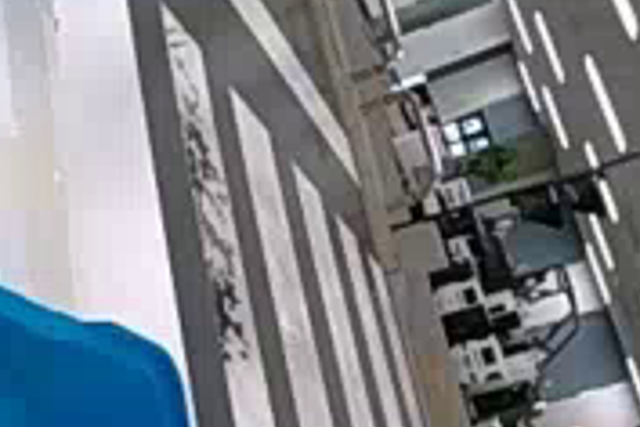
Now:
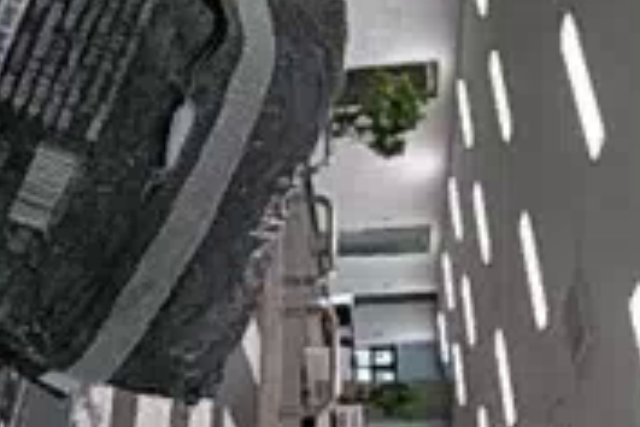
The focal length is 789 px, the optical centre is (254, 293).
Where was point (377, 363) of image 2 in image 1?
[468, 133]
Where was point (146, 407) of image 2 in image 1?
[266, 231]
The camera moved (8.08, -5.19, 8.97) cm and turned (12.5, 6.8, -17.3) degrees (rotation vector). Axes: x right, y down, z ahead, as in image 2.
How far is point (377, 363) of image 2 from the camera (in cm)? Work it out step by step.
In image 1: (468, 133)
Lens distortion: small
Corrected for the turn = (468, 133) rotated by (-12.5, -6.8, 17.3) degrees = (380, 361)
Parallax in x = 380 - 377 = 3 px, too small to triangulate
Estimated depth ≈ 1022.5 cm
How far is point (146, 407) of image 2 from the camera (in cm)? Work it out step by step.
In image 1: (266, 231)
Lens distortion: small
Corrected for the turn = (266, 231) rotated by (-12.5, -6.8, 17.3) degrees = (165, 394)
Parallax in x = 165 - 146 = 19 px
Pixels from centre = 165 - 254 = -89 px
Depth = (focal length × move right - pixels from centre × move ahead) / parallax = (789 × 8.08 - (-89) × 8.97) / 19 = (6375.12 - (-798.33)) / 19 = 7173.45 / 19 = 377.6 cm
